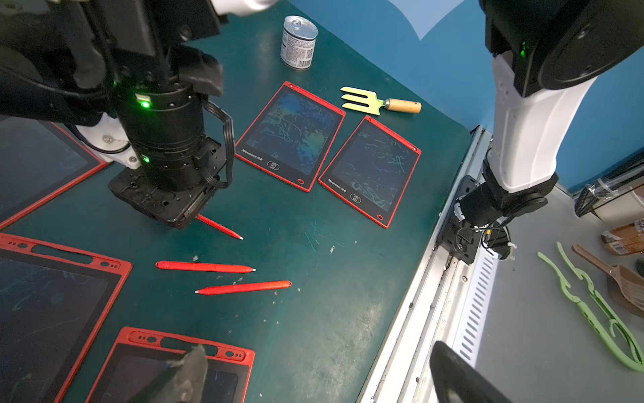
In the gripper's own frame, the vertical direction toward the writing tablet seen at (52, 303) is down.
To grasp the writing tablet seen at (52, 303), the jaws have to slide left.
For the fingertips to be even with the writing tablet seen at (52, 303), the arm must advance 0.107 meters.
